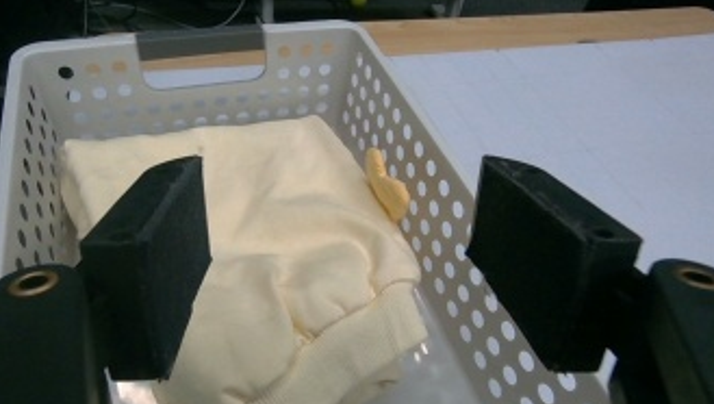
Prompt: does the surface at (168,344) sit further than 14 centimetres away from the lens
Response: no

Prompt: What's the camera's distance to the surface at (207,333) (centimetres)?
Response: That's 18 centimetres.

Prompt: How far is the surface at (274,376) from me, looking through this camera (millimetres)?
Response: Roughly 176 millimetres from the viewpoint.

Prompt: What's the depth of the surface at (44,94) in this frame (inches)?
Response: It's about 10 inches away.

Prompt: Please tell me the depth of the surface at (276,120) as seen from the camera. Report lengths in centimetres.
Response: The camera is 34 centimetres from the surface at (276,120).

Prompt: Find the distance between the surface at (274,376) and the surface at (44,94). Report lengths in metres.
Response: Approximately 0.22 metres.

